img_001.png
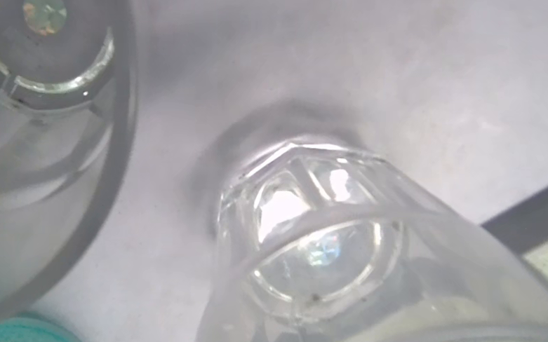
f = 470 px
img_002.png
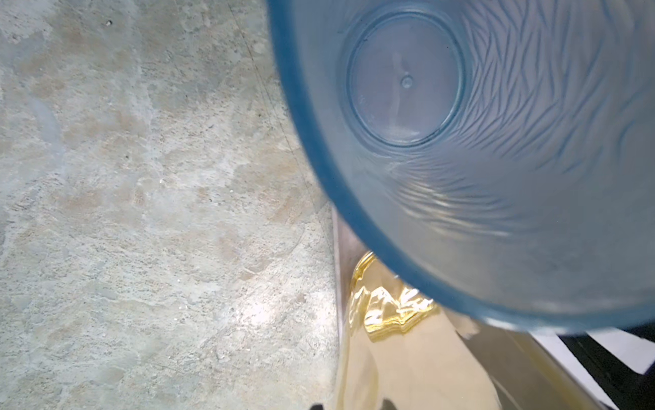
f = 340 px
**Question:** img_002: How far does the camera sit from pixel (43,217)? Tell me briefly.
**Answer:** It's about 7.8 in away.

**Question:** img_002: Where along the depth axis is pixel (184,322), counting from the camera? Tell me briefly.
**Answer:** Pixel (184,322) sits about 8.3 in away.

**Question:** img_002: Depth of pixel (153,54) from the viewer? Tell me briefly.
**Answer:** About 7.0 in from the camera.

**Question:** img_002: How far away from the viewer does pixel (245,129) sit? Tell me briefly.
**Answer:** Estimated at 7.2 in.

